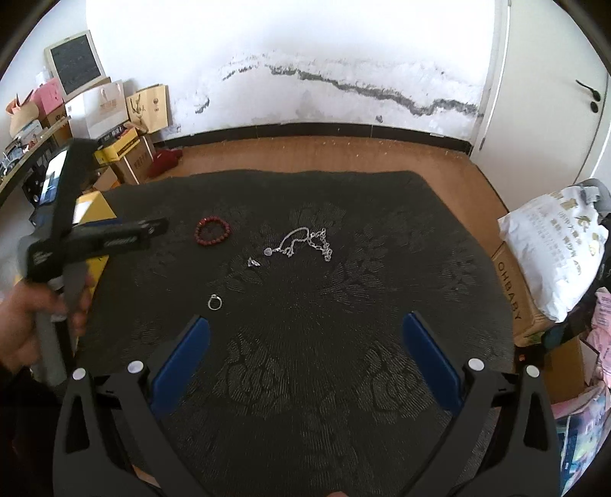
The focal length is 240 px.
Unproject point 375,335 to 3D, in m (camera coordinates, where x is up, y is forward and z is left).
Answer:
(-0.102, 0.261, -0.083)

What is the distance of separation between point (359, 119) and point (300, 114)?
1.317ft

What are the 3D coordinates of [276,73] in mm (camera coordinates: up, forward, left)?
(1105, 1149, 187)

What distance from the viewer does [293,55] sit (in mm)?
1047

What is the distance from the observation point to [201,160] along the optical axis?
1408mm

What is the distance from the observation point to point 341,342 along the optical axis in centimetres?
25.9

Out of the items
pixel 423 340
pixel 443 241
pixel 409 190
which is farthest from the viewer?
pixel 409 190

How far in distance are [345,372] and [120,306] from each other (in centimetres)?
35.6

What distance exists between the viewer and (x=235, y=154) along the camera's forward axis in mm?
1412

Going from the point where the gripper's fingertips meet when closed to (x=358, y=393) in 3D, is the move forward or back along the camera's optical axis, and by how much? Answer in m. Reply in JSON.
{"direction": "forward", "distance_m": 0.090}

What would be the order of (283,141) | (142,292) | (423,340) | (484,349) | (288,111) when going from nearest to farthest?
(423,340)
(484,349)
(142,292)
(288,111)
(283,141)

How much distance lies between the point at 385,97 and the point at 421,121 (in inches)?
12.33

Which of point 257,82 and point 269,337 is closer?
point 269,337

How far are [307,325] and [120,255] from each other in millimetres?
379

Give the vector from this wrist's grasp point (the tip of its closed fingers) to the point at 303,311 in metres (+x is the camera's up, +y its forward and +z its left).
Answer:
(-0.038, 0.157, 0.006)

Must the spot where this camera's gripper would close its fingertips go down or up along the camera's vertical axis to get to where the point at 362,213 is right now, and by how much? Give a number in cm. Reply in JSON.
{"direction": "up", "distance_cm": 9.9}

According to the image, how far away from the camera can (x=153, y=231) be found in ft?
0.656

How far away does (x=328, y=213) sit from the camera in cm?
38.7

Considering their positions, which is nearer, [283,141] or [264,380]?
[264,380]

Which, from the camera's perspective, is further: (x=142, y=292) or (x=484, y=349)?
(x=142, y=292)

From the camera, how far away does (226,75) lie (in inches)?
44.84

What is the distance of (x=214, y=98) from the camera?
1.267 meters

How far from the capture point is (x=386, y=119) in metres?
1.349

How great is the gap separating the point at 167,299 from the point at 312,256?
225 millimetres

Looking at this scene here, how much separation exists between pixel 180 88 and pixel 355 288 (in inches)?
68.55

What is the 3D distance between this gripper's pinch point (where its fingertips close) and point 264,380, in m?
0.159

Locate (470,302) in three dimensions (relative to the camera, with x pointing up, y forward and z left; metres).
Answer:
(-0.075, 0.275, -0.238)
